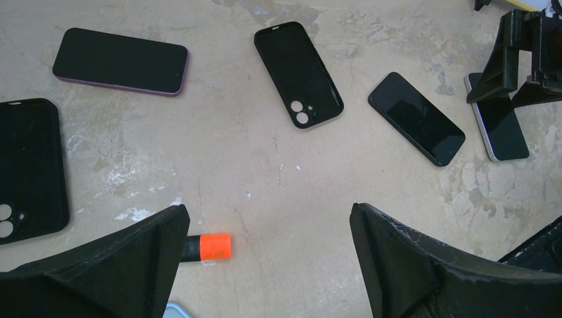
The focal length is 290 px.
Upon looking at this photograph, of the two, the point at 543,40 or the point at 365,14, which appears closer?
the point at 543,40

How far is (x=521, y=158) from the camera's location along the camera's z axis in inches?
16.64

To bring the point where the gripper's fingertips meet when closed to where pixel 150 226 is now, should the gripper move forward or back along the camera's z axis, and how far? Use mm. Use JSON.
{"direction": "back", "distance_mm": 41}

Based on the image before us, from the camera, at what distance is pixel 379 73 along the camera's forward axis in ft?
1.378

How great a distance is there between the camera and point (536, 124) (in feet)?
1.492

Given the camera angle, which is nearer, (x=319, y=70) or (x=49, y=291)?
(x=49, y=291)

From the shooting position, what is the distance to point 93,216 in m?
0.306

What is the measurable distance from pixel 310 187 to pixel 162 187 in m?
0.176

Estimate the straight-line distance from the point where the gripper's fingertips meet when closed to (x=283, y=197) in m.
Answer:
0.203

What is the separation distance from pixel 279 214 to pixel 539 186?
402 millimetres

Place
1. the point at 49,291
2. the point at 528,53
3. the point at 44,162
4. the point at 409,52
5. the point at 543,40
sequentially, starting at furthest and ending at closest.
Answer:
the point at 528,53
the point at 409,52
the point at 543,40
the point at 44,162
the point at 49,291

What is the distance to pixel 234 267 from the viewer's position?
32.1cm

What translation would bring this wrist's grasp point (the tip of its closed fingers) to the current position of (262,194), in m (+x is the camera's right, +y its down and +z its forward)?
(-0.020, 0.015, 0.198)

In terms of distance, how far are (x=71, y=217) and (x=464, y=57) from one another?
591 mm

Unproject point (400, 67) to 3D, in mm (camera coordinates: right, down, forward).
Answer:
(175, -144, 431)

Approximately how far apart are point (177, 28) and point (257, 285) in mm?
341

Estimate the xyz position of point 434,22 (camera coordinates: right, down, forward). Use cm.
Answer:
(24.6, -22.9, 46.6)

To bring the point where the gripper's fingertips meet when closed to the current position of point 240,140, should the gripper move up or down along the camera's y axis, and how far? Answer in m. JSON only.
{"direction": "up", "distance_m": 0.052}

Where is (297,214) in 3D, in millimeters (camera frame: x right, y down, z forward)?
(15, 65, 348)

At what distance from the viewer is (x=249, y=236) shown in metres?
0.331

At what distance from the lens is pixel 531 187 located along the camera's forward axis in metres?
0.424

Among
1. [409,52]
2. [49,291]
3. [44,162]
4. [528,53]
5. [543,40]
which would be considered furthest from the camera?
[528,53]

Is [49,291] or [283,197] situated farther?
[283,197]

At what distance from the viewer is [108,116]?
1.094 ft

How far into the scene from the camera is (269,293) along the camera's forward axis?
321 mm

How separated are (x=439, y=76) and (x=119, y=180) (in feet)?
1.540

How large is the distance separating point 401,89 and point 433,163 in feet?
0.379
